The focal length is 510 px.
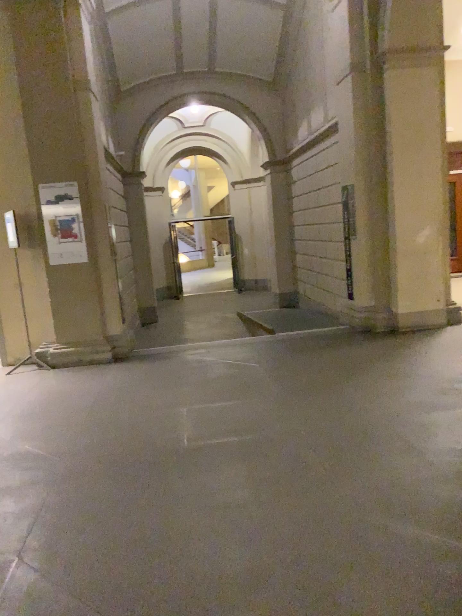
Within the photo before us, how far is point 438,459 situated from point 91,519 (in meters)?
1.93

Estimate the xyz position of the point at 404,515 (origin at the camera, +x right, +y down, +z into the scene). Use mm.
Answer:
(825, 1012, 2418)

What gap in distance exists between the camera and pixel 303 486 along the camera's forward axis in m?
2.76

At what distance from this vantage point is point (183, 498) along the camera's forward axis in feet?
9.03

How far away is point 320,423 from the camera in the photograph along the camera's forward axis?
11.8 feet

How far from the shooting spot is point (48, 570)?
225 cm

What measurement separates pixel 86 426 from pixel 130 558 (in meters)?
1.76

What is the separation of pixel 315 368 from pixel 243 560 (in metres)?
2.84

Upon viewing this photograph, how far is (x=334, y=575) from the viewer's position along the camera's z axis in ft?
6.76

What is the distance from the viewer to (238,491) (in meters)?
2.78

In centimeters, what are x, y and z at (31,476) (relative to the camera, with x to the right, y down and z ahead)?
(-123, 108, 315)

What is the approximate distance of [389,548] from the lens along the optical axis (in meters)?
2.19

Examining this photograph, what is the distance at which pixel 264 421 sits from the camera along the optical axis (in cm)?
372

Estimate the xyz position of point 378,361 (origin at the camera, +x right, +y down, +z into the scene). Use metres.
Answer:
(1.44, 0.58, 4.97)

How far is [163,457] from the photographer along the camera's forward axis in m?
3.26

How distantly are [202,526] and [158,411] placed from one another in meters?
1.69
